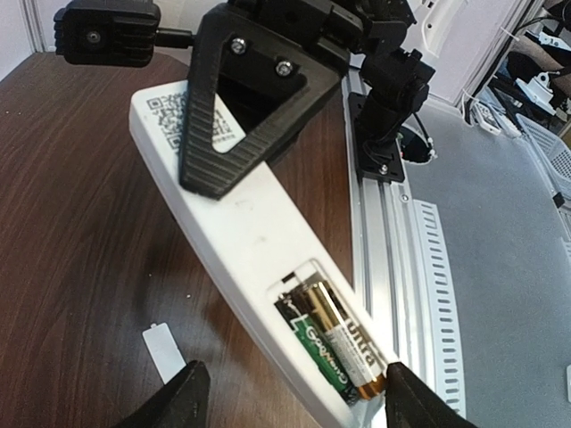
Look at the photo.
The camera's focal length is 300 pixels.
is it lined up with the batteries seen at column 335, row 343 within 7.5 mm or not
No
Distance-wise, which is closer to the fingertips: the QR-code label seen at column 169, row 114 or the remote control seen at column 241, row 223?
The remote control
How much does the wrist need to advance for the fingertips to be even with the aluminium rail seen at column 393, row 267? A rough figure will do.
204 mm
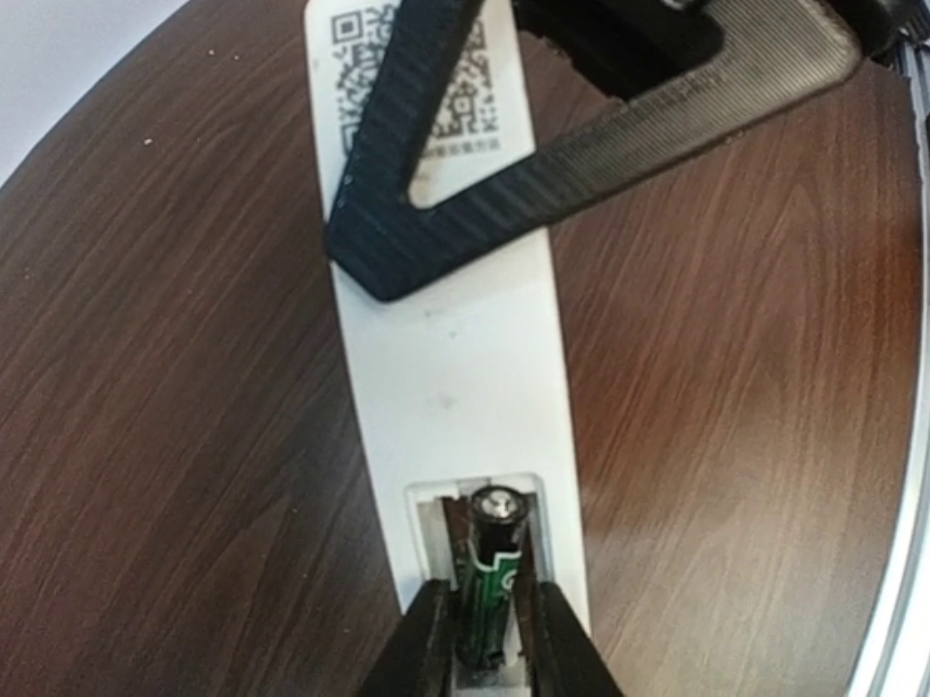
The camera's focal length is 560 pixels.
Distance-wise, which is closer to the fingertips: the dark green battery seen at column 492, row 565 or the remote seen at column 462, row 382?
The dark green battery
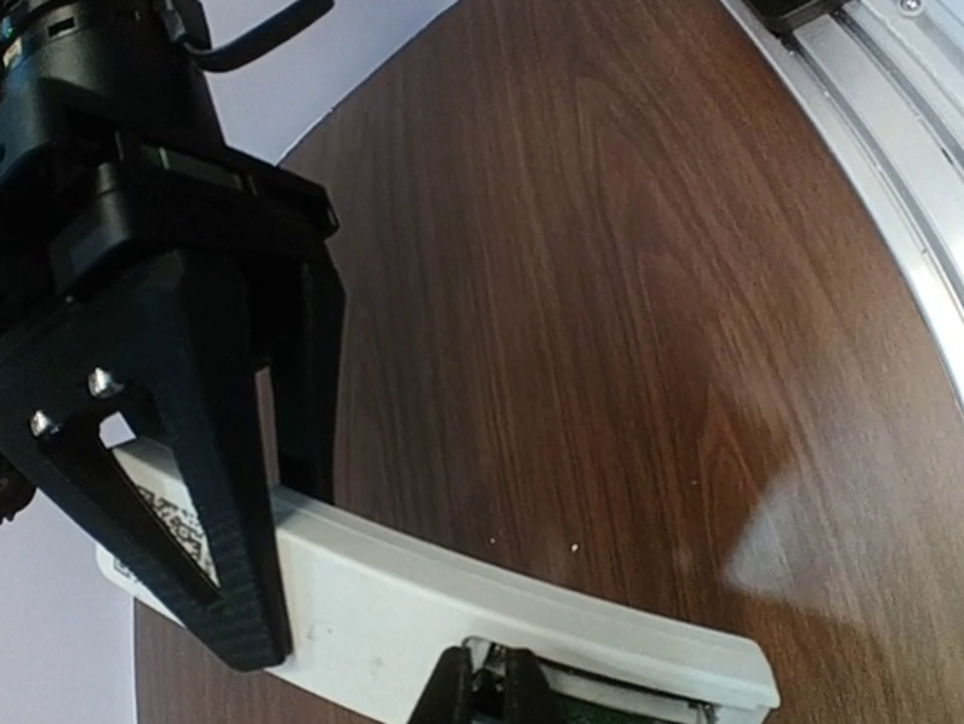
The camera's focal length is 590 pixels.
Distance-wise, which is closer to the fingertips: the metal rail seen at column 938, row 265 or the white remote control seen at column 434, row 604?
The white remote control
